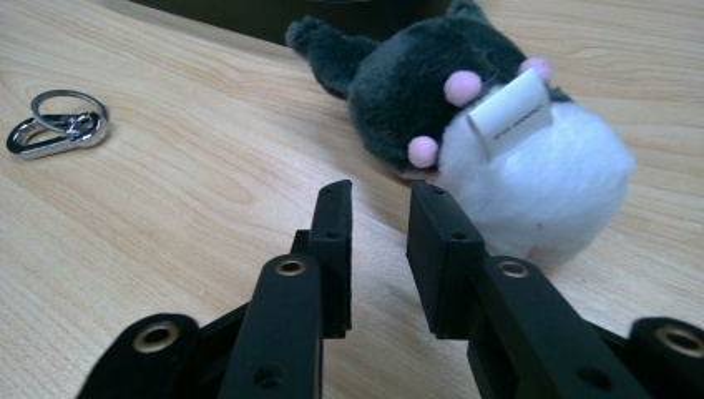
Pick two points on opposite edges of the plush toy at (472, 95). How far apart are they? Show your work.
Real size ≈ 5.6 cm
Edges: (406, 175), (514, 46)
Size in the image = √((514 − 406)² + (175 − 46)²) = 168 px
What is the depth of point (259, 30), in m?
0.209
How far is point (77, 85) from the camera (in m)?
0.205
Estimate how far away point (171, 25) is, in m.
0.233
